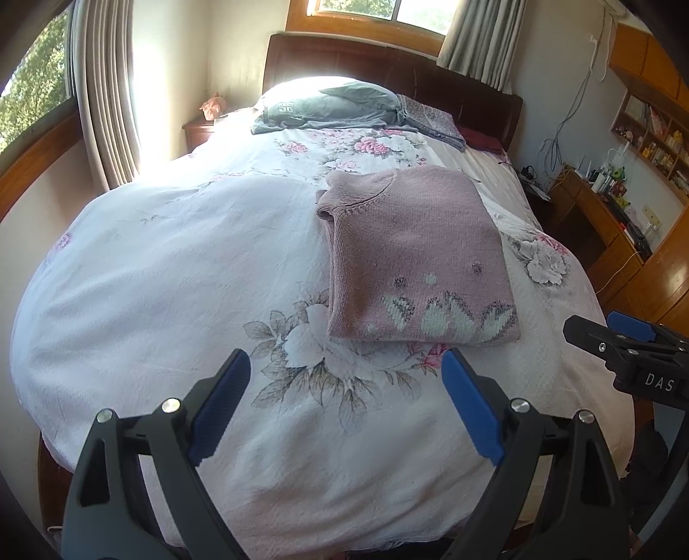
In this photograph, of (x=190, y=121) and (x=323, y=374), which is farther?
(x=190, y=121)

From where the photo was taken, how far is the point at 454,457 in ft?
0.730

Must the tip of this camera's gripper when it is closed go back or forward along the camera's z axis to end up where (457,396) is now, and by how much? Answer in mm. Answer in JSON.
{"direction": "back", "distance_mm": 26}

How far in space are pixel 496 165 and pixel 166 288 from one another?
1.679 meters

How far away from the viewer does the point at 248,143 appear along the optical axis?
930mm

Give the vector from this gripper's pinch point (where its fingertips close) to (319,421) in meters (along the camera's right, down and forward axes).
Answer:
(-0.026, 0.102, 0.108)

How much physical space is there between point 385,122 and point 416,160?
35.8 centimetres

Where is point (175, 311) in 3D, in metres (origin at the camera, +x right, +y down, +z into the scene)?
(-0.220, 0.036, 0.292)

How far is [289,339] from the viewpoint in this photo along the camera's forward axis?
29.1 centimetres

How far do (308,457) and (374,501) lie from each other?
0.094 m

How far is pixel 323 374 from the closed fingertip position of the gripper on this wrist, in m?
0.150

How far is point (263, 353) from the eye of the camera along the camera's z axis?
0.280m

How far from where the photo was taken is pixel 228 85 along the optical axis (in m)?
1.521

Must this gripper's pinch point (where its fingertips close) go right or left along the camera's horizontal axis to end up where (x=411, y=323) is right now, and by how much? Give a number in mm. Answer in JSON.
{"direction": "right", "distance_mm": 62}

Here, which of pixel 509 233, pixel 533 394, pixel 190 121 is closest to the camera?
pixel 533 394

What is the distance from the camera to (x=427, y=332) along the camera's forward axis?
0.802 feet

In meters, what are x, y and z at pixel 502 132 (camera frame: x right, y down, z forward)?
(1.167, -1.121, 1.498)

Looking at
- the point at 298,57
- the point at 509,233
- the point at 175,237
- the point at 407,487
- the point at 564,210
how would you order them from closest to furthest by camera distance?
the point at 407,487, the point at 175,237, the point at 509,233, the point at 298,57, the point at 564,210

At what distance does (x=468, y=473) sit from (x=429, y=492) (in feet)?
0.161

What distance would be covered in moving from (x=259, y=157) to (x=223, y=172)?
0.579 feet

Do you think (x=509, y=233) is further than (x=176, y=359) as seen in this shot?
Yes

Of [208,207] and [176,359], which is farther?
[208,207]

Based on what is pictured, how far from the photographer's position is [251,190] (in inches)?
18.19

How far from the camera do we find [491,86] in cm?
126.1

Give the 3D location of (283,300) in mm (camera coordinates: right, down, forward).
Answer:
(-77, 21, 322)

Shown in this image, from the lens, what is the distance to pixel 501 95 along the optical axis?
1306 millimetres

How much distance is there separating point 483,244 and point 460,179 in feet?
0.435
